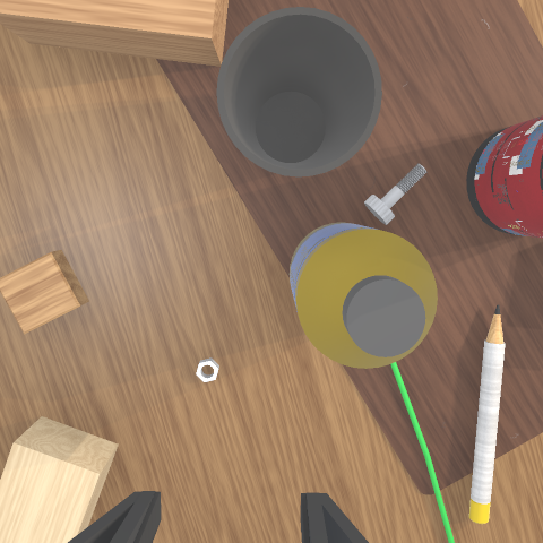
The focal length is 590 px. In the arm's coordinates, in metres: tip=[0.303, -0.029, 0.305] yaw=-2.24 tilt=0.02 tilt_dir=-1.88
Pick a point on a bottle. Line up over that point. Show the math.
Bottle: pixel (362, 294)
Going straight down, the gripper lands at: (257, 299)
Gap right in the image ≈ 0.042 m
Gap up in the image ≈ 0.026 m
Image right, in the arm's axes = (cos(yaw), sin(yaw)) = (cos(-2.24), sin(-2.24)) = (-0.620, -0.784)
Image up, in the arm's axes = (-sin(yaw), cos(yaw)) = (0.784, -0.620)
Move = gap right × image right + gap up × image up = 0.042 × (-0.620, -0.784) + 0.026 × (0.784, -0.620) = (-0.006, -0.049) m
New position = tip + move = (0.303, -0.029) + (-0.006, -0.049) = (0.297, -0.078) m
Length of the move = √((-0.006)² + (-0.049)²) = 0.049 m
Lined up before the move (within 0.02 m)? 0.049 ≥ 0.02, so no
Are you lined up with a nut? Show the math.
Nut: pixel (203, 375)
Going straight down, the gripper lands at: (257, 299)
Gap right in the image ≈ -0.035 m
Gap up in the image ≈ -0.048 m
Image right, in the arm's axes = (cos(yaw), sin(yaw)) = (cos(-2.24), sin(-2.24)) = (-0.620, -0.784)
Image up, in the arm's axes = (-sin(yaw), cos(yaw)) = (0.784, -0.620)
Move = gap right × image right + gap up × image up = -0.035 × (-0.620, -0.784) + (-0.048) × (0.784, -0.620) = (-0.016, 0.057) m
New position = tip + move = (0.303, -0.029) + (-0.016, 0.057) = (0.287, 0.028) m
Length of the move = √((-0.016)² + 0.057²) = 0.059 m
Lined up (within 0.02 m)? 0.059 ≥ 0.02, so no
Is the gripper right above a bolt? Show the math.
Bolt: pixel (394, 196)
Going straight down, the gripper lands at: (257, 299)
Gap right in the image ≈ 0.081 m
Gap up in the image ≈ 0.064 m
Image right, in the arm's axes = (cos(yaw), sin(yaw)) = (cos(-2.24), sin(-2.24)) = (-0.620, -0.784)
Image up, in the arm's axes = (-sin(yaw), cos(yaw)) = (0.784, -0.620)
Move = gap right × image right + gap up × image up = 0.081 × (-0.620, -0.784) + 0.064 × (0.784, -0.620) = (0.000, -0.103) m
New position = tip + move = (0.303, -0.029) + (0.000, -0.103) = (0.303, -0.132) m
Length of the move = √(0.000² + (-0.103)²) = 0.103 m
Lined up (within 0.02 m)? 0.103 ≥ 0.02, so no
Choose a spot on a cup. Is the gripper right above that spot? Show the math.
Cup: pixel (299, 92)
Going straight down, the gripper lands at: (257, 299)
Gap right in the image ≈ 0.024 m
Gap up in the image ≈ 0.126 m
Image right, in the arm's axes = (cos(yaw), sin(yaw)) = (cos(-2.24), sin(-2.24)) = (-0.620, -0.784)
Image up, in the arm's axes = (-sin(yaw), cos(yaw)) = (0.784, -0.620)
Move = gap right × image right + gap up × image up = 0.024 × (-0.620, -0.784) + 0.126 × (0.784, -0.620) = (0.084, -0.097) m
New position = tip + move = (0.303, -0.029) + (0.084, -0.097) = (0.387, -0.126) m
Length of the move = √(0.084² + (-0.097)²) = 0.128 m
Lined up (within 0.02 m)? 0.128 ≥ 0.02, so no
